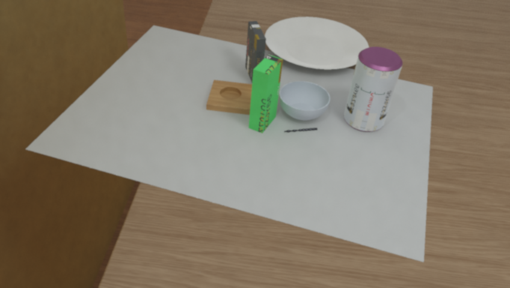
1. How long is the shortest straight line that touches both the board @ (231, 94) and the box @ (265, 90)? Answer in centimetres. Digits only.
0.5
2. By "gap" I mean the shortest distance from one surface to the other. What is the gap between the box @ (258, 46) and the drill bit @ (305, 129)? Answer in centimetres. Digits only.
13.0
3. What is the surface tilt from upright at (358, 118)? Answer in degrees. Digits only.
0
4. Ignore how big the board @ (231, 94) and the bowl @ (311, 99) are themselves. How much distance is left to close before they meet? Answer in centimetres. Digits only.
3.6
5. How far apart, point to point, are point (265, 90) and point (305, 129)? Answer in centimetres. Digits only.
10.5
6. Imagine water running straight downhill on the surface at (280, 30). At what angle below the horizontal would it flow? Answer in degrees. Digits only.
27
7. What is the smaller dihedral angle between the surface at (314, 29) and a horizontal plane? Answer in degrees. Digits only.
24
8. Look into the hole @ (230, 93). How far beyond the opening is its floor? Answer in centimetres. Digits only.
0.8
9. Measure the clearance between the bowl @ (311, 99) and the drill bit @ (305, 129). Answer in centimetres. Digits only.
1.5
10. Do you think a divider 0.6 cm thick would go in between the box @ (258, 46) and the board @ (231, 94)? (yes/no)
yes
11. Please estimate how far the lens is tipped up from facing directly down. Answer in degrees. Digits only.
49
